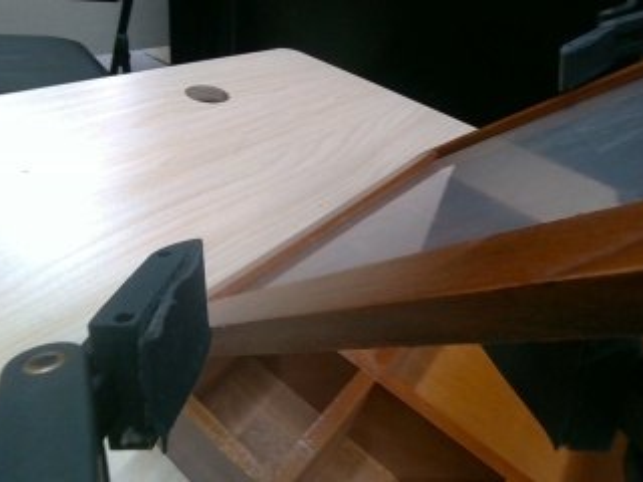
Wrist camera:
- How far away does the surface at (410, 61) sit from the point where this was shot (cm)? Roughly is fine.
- About 107 cm
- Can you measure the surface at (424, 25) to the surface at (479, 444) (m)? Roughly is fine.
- About 1.04 m
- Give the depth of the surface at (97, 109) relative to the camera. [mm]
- About 402 mm
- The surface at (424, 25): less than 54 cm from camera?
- No
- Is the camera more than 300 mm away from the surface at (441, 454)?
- No
